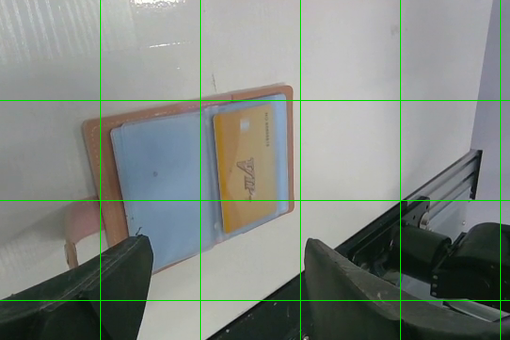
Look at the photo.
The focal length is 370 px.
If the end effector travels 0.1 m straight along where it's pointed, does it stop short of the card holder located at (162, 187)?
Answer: no
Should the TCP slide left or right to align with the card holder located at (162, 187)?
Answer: left
